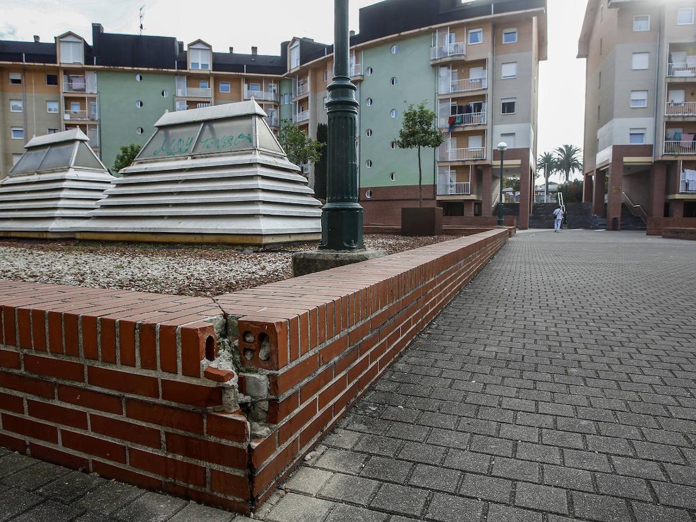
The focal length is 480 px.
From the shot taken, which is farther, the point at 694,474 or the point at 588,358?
the point at 588,358

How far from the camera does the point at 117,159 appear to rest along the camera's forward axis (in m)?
46.2

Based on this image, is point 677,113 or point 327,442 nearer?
point 327,442

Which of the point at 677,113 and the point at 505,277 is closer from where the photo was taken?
the point at 505,277

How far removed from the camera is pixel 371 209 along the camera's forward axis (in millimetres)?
43636

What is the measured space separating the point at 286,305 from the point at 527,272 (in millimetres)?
7804

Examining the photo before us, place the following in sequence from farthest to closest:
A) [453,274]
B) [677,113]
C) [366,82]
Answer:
[366,82]
[677,113]
[453,274]

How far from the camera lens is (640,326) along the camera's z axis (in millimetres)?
4674

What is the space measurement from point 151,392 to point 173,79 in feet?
186

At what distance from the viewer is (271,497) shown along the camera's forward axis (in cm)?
185

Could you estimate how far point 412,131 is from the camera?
26.4 meters

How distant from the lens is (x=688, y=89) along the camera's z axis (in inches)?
1411

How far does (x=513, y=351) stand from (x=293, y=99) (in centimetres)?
5238

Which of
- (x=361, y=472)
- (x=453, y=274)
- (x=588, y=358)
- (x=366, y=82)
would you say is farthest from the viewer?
(x=366, y=82)

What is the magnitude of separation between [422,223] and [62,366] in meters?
12.7

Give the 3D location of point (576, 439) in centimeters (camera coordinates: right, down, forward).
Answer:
(114, 89, 236)

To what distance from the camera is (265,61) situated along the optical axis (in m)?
57.0

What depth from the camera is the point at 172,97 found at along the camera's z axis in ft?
170

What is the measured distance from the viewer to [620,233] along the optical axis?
102 feet

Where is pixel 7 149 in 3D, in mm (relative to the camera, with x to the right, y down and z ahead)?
(-36048, -11765, 50779)

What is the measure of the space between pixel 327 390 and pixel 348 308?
42 centimetres

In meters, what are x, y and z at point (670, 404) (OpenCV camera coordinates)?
(1.89, 0.84, 2.77)

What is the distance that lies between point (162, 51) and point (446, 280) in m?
56.1
